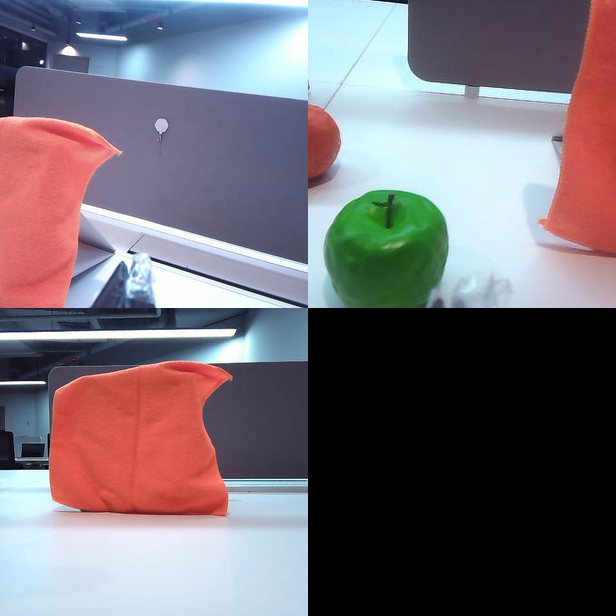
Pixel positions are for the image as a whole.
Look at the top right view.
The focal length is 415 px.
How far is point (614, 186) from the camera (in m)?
0.332
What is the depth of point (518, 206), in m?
0.412
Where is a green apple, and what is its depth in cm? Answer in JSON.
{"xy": [386, 252], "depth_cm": 24.6}
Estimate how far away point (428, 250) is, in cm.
26.0
